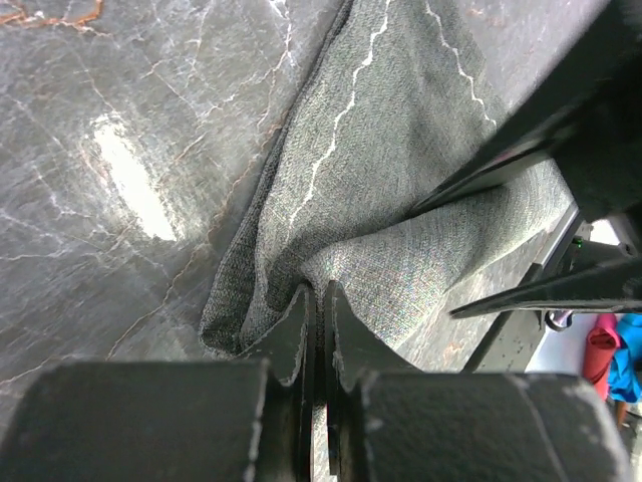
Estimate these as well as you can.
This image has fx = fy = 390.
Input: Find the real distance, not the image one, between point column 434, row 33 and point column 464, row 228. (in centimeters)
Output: 10.0 cm
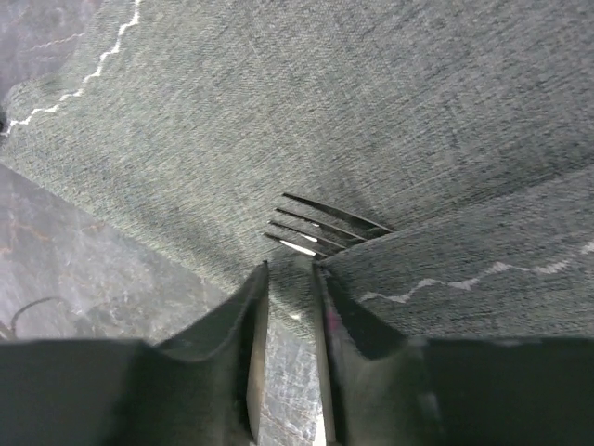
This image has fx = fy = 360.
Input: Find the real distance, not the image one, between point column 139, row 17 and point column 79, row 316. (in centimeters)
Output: 25.5 cm
